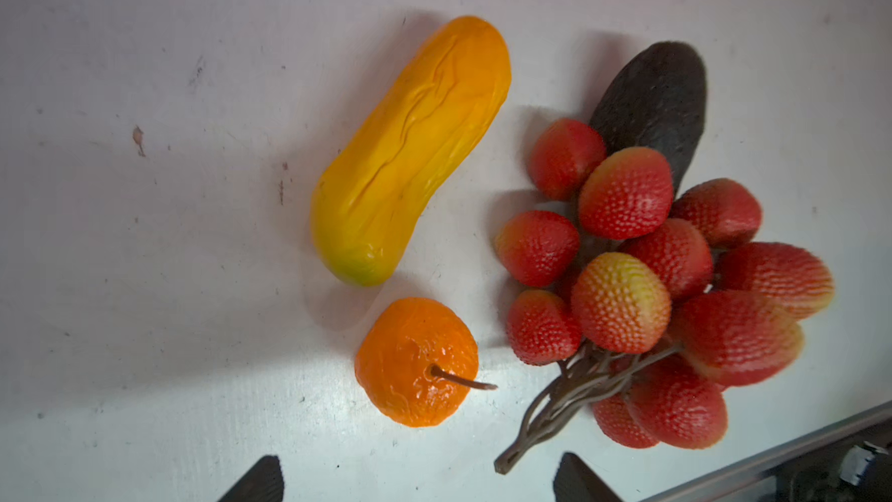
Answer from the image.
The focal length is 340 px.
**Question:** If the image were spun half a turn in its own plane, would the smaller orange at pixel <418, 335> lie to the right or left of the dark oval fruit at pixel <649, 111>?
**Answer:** Right.

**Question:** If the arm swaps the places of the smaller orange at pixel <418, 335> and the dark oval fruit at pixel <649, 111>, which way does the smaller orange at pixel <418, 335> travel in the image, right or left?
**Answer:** Right.

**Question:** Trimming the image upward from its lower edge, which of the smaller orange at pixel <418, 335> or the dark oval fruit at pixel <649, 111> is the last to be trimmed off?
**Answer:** The dark oval fruit.

